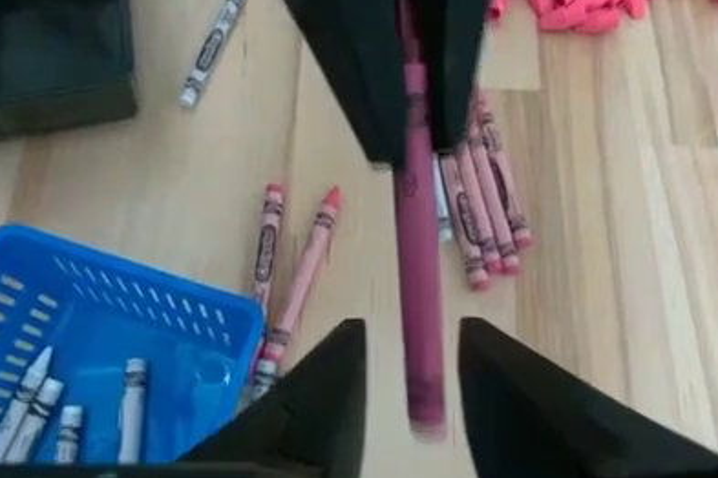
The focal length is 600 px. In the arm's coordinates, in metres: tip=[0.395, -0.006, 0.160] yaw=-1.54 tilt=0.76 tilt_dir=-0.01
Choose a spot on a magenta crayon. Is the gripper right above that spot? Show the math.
Magenta crayon: at (417, 234)
Where the gripper would land: (407, 357)
Gap right in the picture ≈ 0.001 m
Gap up in the picture ≈ 0.021 m
Picture right, in the arm's axes = (cos(yaw), sin(yaw)) = (cos(-1.54), sin(-1.54)) = (0.031, -1.000)
Picture up, in the arm's axes = (-sin(yaw), cos(yaw)) = (1.000, 0.031)
Move = gap right × picture right + gap up × picture up = 0.001 × (0.031, -1.000) + 0.021 × (1.000, 0.031) = (0.021, 0.000) m
Goal = tip + move = (0.395, -0.006) + (0.021, 0.000) = (0.416, -0.006) m
Distance to move = √(0.021² + 0.000²) = 0.021 m
Lined up (within 0.02 m)? 0.021 ≥ 0.02, so no
